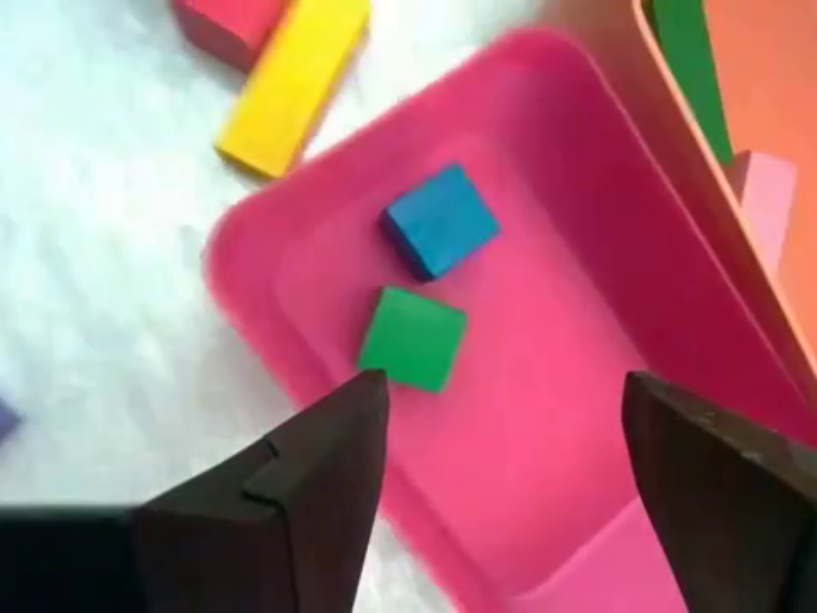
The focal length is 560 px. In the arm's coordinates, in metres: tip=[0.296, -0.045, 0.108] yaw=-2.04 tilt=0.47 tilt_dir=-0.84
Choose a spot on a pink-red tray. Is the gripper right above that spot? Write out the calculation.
Pink-red tray: pixel (596, 297)
Going straight down, the gripper lands at: (437, 381)
Error right in the image ≈ 0.073 m
Error up in the image ≈ 0.033 m
Image right, in the arm's axes = (cos(yaw), sin(yaw)) = (cos(-2.04), sin(-2.04)) = (-0.452, -0.892)
Image up, in the arm's axes = (-sin(yaw), cos(yaw)) = (0.892, -0.452)
Move = error right × image right + error up × image up = 0.073 × (-0.452, -0.892) + 0.033 × (0.892, -0.452) = (-0.004, -0.080) m
Target = tip + move = (0.296, -0.045) + (-0.004, -0.080) = (0.292, -0.125) m
Length of the move = √((-0.004)² + (-0.080)²) = 0.080 m
Lined up (within 0.02 m)? 0.080 ≥ 0.02, so no
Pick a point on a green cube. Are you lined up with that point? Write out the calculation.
Green cube: pixel (419, 326)
Going straight down, the gripper lands at: (437, 381)
Error right in the image ≈ -0.006 m
Error up in the image ≈ 0.019 m
Image right, in the arm's axes = (cos(yaw), sin(yaw)) = (cos(-2.04), sin(-2.04)) = (-0.452, -0.892)
Image up, in the arm's axes = (-sin(yaw), cos(yaw)) = (0.892, -0.452)
Move = error right × image right + error up × image up = -0.006 × (-0.452, -0.892) + 0.019 × (0.892, -0.452) = (0.020, -0.003) m
Target = tip + move = (0.296, -0.045) + (0.020, -0.003) = (0.316, -0.048) m
Length of the move = √(0.020² + (-0.003)²) = 0.02022 m
Lined up (within 0.02 m)? 0.02022 ≥ 0.02, so no
